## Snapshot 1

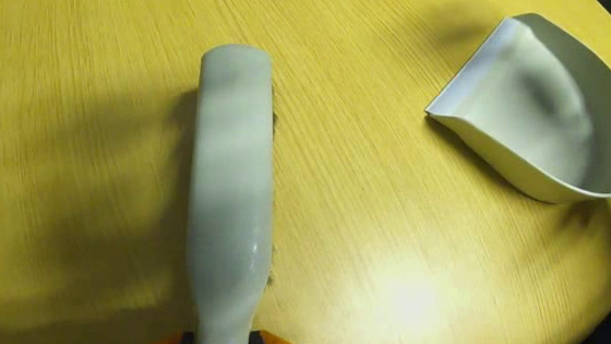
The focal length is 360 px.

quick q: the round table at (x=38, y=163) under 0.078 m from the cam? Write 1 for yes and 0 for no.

0

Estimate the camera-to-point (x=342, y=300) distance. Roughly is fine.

around 0.17 m

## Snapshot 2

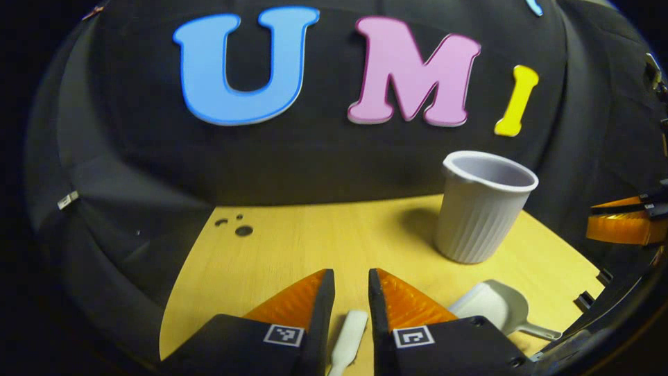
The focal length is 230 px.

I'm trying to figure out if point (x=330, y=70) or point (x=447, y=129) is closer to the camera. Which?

point (x=330, y=70)

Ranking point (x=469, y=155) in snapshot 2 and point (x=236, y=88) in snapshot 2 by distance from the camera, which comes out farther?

point (x=469, y=155) in snapshot 2

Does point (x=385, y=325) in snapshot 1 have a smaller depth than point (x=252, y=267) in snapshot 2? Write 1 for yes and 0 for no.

1

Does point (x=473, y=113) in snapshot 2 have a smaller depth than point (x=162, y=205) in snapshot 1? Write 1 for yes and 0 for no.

0

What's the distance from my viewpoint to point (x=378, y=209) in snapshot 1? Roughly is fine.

around 0.19 m

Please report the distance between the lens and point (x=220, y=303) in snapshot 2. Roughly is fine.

around 0.33 m

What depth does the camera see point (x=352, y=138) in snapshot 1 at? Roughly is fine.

around 0.20 m

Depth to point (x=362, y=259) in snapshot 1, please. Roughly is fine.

around 0.18 m

